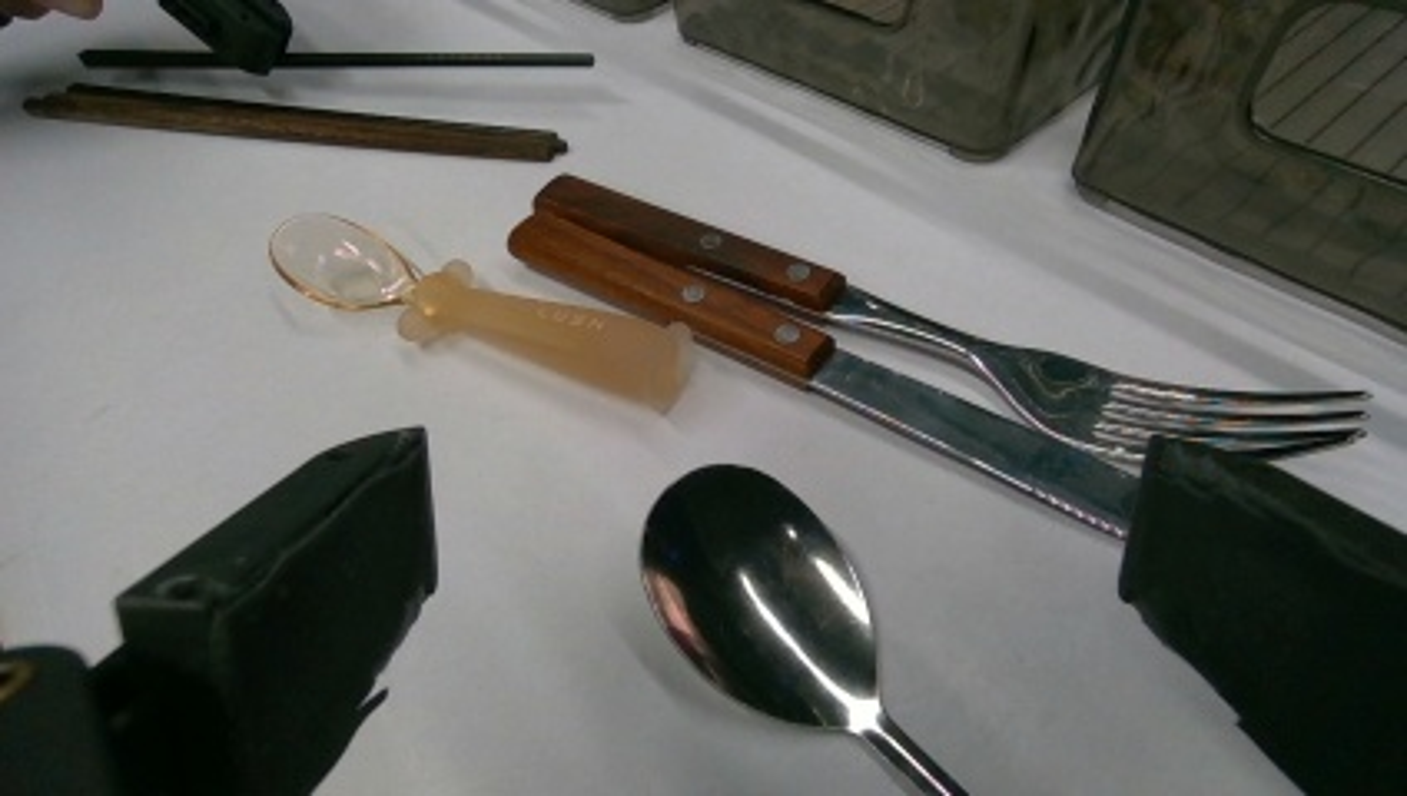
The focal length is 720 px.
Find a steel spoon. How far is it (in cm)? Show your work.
Pixel: (754, 598)
Opposite edges: (737, 699), (867, 602)
Size in pixels = sqrt((867 - 737)^2 + (699 - 602)^2) = 162 px
Real size: about 2.9 cm
Depth = focal length * real size / size in pixels = 720 * 2.9 / 162 = 12.9 cm
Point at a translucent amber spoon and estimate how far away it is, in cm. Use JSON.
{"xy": [499, 306], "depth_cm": 18.3}
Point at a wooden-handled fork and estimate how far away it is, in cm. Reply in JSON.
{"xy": [930, 339], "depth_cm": 17.0}
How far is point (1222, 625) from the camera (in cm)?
7.2
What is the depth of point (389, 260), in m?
0.21
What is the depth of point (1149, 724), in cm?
11.6
